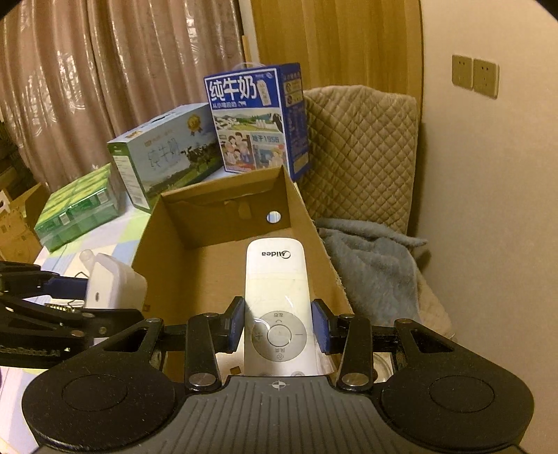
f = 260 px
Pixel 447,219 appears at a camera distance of 28 inches.
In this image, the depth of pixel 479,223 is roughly 22 inches.
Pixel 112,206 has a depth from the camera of 24 inches.
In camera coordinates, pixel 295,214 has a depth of 16 inches.
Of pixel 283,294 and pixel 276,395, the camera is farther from pixel 283,294.
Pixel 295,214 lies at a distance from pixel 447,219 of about 24 inches.
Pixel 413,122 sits 25 inches from the camera.
